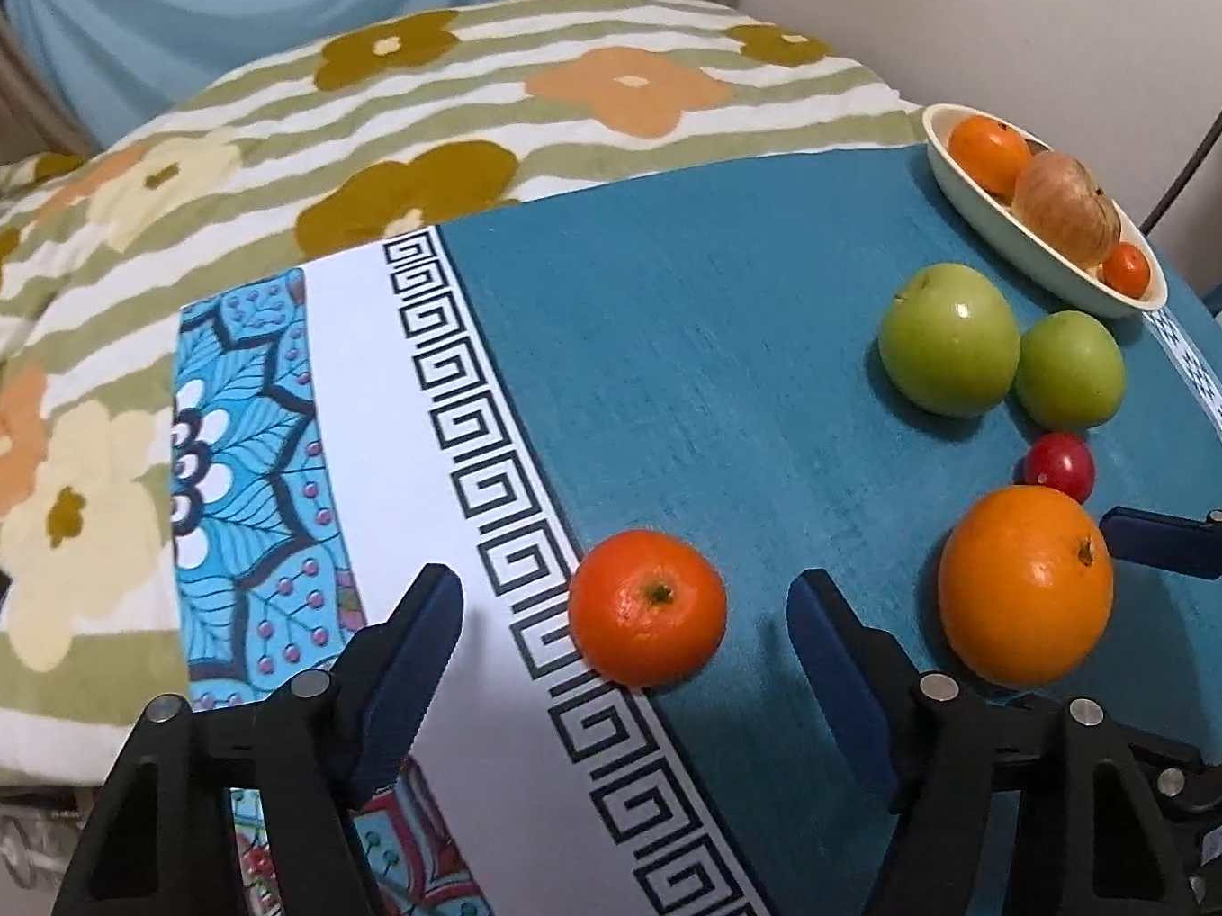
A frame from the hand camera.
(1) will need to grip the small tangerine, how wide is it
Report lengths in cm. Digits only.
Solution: 3.8
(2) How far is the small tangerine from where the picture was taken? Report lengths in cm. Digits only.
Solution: 11.9
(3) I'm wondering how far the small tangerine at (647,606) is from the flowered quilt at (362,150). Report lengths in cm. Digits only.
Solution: 68.2
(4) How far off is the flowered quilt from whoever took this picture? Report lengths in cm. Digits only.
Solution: 57.0
